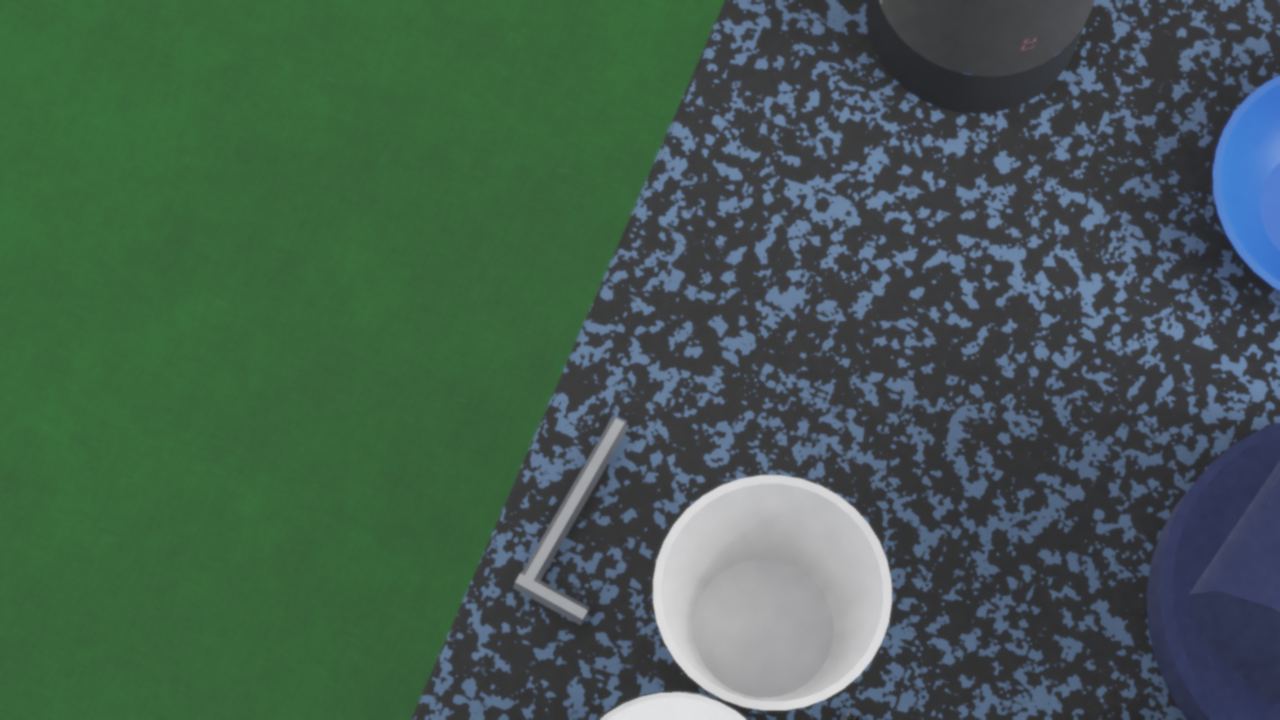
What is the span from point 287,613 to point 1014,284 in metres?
0.738

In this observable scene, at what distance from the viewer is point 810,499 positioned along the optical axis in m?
0.969

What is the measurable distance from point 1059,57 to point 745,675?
27.3 centimetres

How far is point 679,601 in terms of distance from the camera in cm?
99.0

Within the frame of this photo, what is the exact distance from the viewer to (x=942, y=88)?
1.066 metres

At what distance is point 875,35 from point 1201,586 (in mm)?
290

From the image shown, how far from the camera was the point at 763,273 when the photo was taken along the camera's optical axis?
41.94 inches

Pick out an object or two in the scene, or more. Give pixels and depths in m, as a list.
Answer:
- hex key (564, 524): 1.030 m

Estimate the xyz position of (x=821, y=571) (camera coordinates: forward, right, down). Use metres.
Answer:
(1.014, 0.069, 0.080)

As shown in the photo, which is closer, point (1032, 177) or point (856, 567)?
point (856, 567)

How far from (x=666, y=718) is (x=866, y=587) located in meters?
0.107

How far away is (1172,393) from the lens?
1.051 m

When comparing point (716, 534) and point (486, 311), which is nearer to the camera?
point (716, 534)

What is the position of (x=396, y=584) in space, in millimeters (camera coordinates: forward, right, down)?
(1679, -153, 141)

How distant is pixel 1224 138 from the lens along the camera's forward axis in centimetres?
104.7

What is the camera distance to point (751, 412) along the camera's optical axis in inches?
41.32

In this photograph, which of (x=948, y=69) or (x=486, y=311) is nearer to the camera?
(x=948, y=69)

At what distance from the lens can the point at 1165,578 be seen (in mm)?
998
